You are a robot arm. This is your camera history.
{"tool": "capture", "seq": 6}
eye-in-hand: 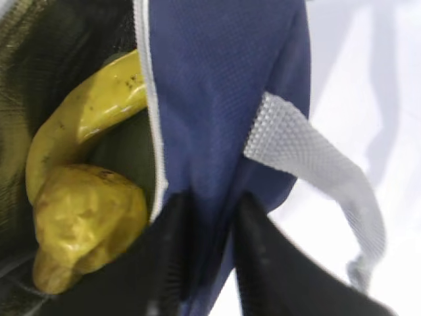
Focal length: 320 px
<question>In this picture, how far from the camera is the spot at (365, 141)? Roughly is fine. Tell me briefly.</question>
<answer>About 24 centimetres.</answer>
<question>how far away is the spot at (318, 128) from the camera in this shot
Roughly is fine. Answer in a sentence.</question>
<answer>I'd estimate 25 centimetres.</answer>
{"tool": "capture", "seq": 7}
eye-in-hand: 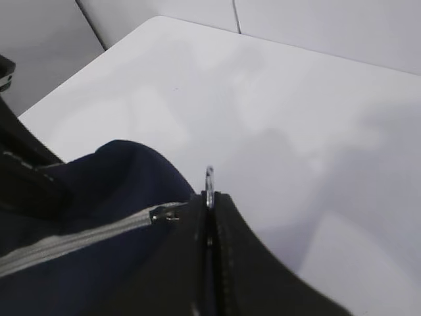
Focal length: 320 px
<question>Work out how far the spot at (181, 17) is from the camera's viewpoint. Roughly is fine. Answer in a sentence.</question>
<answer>The depth is 75 centimetres.</answer>
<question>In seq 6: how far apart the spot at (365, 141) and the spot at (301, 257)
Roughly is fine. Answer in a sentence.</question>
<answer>I'd say 18 centimetres.</answer>
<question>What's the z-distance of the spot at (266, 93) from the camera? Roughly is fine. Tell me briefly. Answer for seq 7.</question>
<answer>Around 50 centimetres.</answer>
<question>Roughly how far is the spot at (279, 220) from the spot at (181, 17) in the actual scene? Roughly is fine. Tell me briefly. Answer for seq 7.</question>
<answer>Around 56 centimetres.</answer>
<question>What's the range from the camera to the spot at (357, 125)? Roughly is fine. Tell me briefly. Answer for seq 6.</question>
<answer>Approximately 24 centimetres.</answer>
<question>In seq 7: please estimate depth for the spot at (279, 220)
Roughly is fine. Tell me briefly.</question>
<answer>Depth: 36 centimetres.</answer>
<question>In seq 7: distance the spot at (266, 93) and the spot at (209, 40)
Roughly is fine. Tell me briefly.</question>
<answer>Somewhere around 22 centimetres.</answer>
